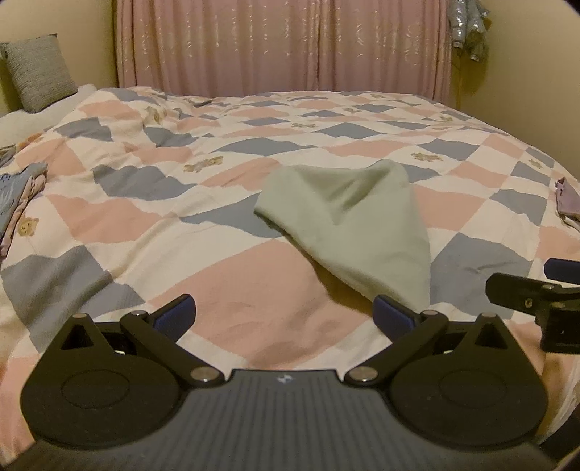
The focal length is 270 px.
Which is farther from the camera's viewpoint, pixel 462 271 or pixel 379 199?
pixel 379 199

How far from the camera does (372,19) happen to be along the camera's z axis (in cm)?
143.9

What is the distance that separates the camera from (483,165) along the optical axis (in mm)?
573

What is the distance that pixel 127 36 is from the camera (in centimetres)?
122.4

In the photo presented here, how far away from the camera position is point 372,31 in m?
1.50

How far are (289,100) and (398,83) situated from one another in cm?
113.1

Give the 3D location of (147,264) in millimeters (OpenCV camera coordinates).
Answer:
(-150, 33, 268)

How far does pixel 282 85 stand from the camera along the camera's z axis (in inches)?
69.15

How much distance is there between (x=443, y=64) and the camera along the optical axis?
1.57 meters

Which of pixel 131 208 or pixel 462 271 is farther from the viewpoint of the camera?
pixel 131 208

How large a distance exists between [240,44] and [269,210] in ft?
6.01

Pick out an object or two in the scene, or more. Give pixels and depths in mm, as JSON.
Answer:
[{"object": "checked quilt", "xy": [152, 217], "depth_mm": 348}, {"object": "pale green cloth", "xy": [357, 224], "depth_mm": 307}]

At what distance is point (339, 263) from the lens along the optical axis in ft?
0.82

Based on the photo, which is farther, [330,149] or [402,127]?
[402,127]

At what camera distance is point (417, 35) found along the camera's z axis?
146.3cm

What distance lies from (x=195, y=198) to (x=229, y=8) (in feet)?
6.02

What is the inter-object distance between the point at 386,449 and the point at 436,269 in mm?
283

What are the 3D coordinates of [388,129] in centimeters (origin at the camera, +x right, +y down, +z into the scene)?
(33.2, -33.8, 79.0)
